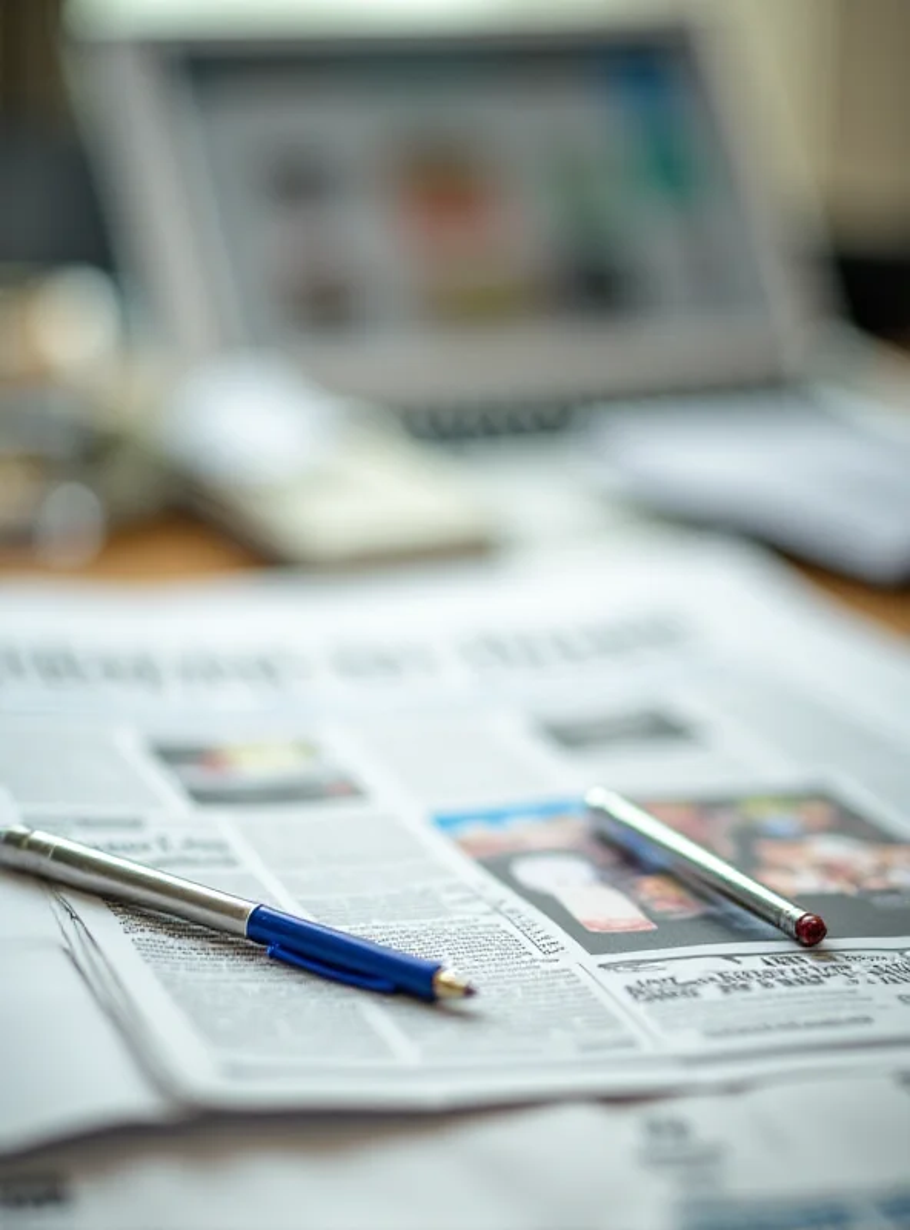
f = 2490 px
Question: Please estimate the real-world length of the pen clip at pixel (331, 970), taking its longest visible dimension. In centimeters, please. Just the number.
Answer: 3.7

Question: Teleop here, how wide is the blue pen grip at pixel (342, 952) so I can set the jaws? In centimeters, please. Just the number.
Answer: 1.0

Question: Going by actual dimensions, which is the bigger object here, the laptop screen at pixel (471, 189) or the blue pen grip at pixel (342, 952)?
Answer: laptop screen

